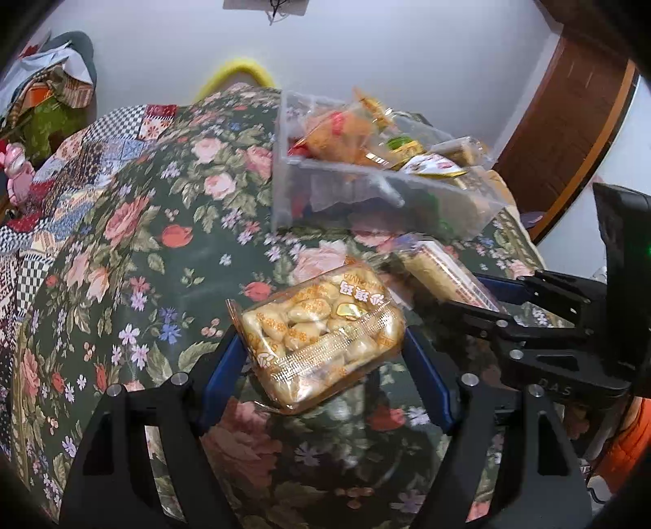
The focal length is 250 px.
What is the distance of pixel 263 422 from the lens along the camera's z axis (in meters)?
0.112

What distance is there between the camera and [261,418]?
4.46 inches

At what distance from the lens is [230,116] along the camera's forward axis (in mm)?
308

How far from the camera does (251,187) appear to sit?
0.237 m

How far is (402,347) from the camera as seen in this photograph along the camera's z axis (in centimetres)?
10.7

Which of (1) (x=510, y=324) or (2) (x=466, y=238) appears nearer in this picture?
(1) (x=510, y=324)

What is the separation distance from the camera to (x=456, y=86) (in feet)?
3.970

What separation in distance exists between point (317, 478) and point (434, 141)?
398mm

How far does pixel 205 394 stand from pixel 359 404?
0.323ft

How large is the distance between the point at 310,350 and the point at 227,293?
0.102 meters

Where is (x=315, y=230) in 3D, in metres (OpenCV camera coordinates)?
(-0.009, -0.028, 0.219)

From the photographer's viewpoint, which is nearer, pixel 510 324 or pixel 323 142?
pixel 510 324

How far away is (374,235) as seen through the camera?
228 mm

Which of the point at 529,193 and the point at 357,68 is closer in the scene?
the point at 357,68

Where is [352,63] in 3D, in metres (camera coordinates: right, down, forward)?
(0.142, -1.094, 1.045)

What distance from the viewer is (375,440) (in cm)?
11.2

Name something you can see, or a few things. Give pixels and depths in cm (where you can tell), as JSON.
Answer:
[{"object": "clear plastic bin", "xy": [366, 191]}, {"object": "patchwork cloth", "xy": [93, 163]}, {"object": "wooden door", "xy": [569, 122]}, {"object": "cracker packet", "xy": [443, 269], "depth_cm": 16.0}, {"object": "table", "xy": [162, 244], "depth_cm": 17.0}]

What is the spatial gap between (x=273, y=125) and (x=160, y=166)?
6.66 inches
